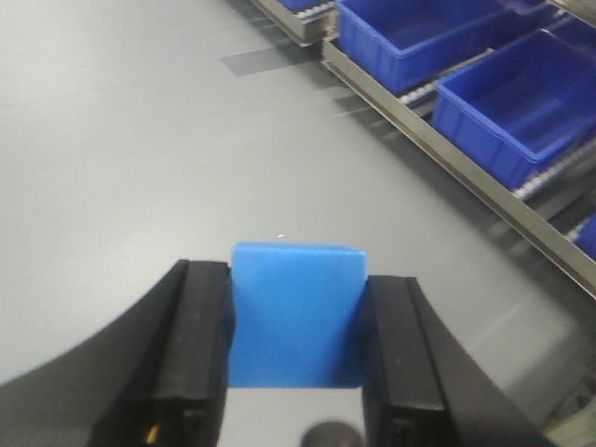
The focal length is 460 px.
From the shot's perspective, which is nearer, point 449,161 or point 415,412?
point 415,412

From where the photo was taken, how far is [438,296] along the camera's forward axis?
4.173 ft

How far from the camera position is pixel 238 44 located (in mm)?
1918

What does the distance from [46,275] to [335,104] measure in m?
1.139

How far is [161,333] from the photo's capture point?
0.091 meters

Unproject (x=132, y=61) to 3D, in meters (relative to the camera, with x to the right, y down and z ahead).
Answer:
(-0.573, -0.520, 1.722)

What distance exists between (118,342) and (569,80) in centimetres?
171.3

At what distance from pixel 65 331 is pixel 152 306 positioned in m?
1.091

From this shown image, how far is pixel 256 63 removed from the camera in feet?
6.064

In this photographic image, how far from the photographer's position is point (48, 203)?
125.7cm

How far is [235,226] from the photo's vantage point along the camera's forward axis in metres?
1.311

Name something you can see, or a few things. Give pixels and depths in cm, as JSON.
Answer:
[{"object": "light blue block", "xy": [296, 312], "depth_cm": 12.6}]

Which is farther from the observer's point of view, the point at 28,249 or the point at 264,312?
the point at 28,249

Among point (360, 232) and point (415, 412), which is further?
point (360, 232)

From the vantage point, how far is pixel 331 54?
65.82 inches

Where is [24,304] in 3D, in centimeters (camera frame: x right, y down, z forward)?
(-60.2, 23.4, 106.8)

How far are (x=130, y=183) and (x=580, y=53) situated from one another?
1.406m

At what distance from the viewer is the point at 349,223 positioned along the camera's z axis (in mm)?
1392
